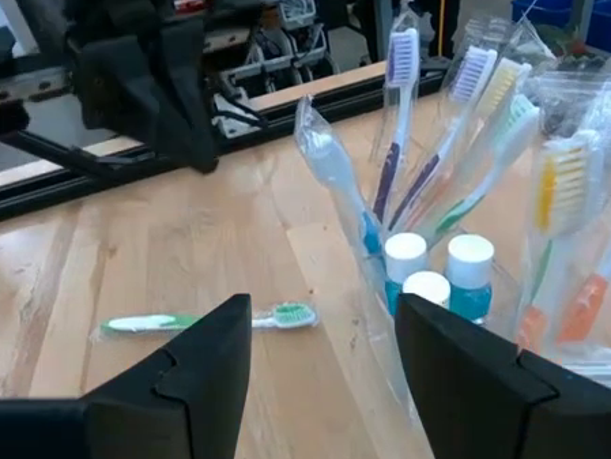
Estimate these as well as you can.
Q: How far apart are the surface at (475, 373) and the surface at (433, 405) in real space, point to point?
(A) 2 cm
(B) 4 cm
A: (A)
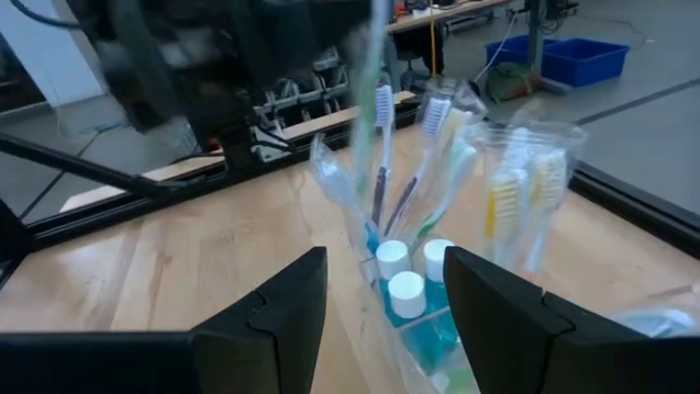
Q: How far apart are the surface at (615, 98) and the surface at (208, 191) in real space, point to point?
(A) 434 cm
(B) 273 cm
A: (B)
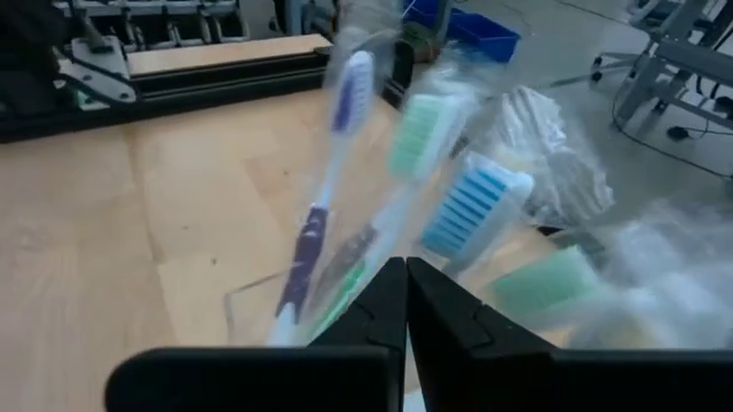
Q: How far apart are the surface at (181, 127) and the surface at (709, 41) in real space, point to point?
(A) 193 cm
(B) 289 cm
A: (B)
